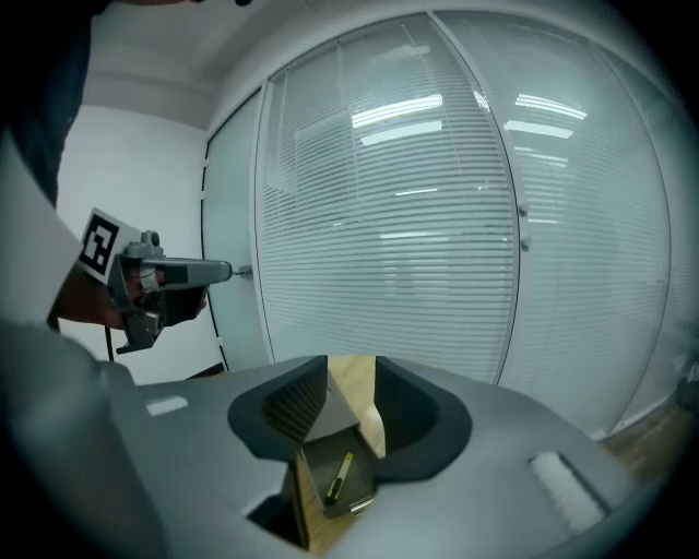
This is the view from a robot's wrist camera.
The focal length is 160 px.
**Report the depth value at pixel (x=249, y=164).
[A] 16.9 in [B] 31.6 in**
B

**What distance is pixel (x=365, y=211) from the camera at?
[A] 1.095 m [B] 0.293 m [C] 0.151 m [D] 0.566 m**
D

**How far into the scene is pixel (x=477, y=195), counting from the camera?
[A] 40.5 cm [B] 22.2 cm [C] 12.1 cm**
A

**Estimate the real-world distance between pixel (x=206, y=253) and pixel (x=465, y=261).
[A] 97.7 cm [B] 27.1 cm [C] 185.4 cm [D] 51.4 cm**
C

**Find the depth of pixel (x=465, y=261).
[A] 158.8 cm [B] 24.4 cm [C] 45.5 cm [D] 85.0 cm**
C

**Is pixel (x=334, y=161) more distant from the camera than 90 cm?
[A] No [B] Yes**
A

